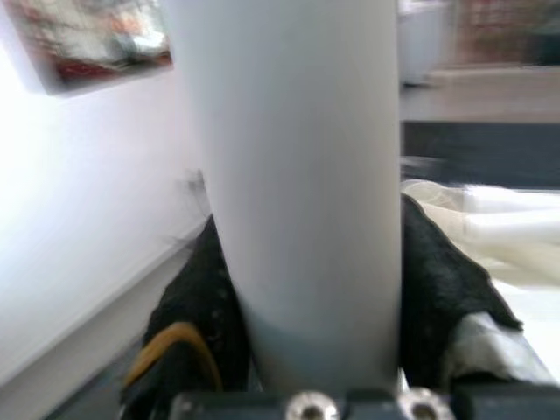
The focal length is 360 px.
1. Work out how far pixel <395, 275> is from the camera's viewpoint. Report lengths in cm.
6.1 cm
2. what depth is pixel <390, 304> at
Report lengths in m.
0.061 m
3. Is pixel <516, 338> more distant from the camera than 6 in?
nope
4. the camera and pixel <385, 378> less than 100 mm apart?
yep
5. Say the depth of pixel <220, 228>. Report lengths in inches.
2.4 in
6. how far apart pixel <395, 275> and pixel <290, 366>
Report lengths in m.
0.025 m
